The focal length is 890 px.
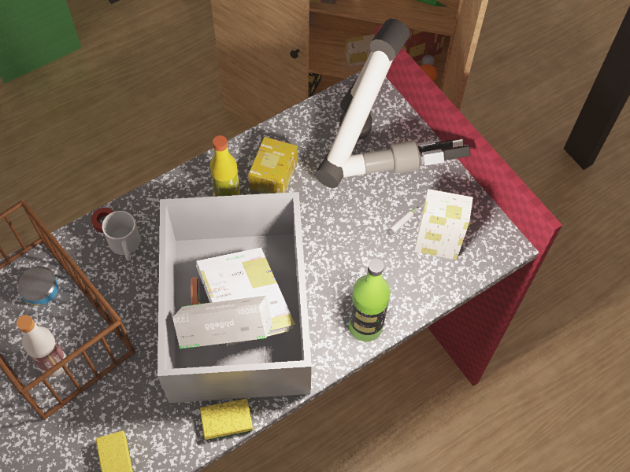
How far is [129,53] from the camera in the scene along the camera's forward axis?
3.507 meters

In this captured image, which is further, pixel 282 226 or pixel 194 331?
pixel 282 226

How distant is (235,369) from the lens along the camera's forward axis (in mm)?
1732

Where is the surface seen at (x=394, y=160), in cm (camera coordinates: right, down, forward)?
(18.1, -17.1, 201.1)

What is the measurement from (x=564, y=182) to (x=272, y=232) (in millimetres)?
1578

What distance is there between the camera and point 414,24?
2783 mm

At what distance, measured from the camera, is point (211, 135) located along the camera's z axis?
130.91 inches

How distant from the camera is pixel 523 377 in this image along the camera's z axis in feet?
9.481

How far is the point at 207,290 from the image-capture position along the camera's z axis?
6.127 ft

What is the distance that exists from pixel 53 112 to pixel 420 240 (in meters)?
1.902

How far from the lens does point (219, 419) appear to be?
1.832 meters

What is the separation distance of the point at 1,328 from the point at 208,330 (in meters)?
0.508

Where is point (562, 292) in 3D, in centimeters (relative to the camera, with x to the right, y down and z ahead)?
(84.8, 19.3, 303.7)

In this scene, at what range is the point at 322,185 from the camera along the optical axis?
2.135 m

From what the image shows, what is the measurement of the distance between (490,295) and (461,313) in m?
0.252

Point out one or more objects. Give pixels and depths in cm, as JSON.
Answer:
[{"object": "box", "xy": [223, 322], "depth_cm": 176.4}, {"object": "marker", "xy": [402, 222], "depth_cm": 207.2}]

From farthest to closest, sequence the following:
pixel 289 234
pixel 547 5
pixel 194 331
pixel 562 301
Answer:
pixel 547 5, pixel 562 301, pixel 289 234, pixel 194 331

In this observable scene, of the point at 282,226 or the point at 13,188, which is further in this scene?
the point at 13,188
